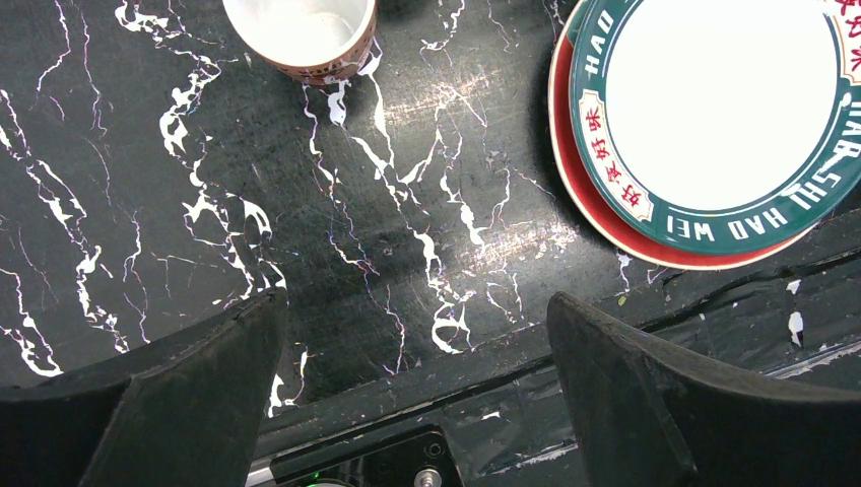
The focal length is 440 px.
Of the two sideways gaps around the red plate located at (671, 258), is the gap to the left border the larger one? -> Yes.
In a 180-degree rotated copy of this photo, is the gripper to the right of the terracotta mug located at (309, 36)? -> No.
